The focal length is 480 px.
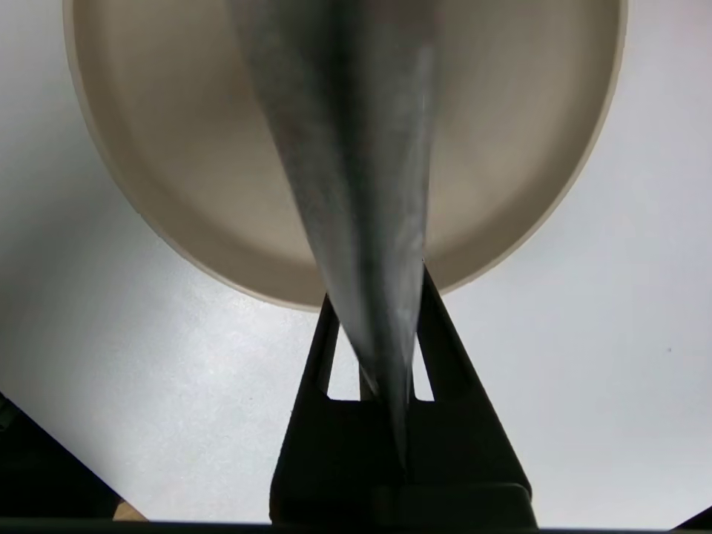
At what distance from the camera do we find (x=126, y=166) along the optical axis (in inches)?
7.26

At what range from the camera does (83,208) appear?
211 mm

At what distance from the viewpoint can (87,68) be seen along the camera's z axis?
17.0 cm

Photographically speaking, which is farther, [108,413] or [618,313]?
[618,313]

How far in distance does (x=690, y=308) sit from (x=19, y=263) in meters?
0.384

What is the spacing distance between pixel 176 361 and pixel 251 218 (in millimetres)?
88

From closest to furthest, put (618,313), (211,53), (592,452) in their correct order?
1. (211,53)
2. (618,313)
3. (592,452)

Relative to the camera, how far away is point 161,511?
10.68 inches

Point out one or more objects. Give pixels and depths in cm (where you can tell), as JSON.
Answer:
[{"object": "plate", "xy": [163, 147], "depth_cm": 20.2}, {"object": "tube", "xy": [348, 147]}]

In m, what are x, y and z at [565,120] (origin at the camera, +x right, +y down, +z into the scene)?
(0.099, -0.069, 0.234)

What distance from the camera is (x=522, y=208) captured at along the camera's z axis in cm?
23.5

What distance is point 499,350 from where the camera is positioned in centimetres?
29.2

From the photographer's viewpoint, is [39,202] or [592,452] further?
[592,452]

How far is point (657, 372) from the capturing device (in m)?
0.330

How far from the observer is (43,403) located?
234 millimetres

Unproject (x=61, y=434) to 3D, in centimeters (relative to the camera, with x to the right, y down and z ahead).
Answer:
(-15.4, 8.7, 24.2)

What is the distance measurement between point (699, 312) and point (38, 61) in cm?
39.2

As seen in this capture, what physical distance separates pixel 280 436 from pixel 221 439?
0.033m
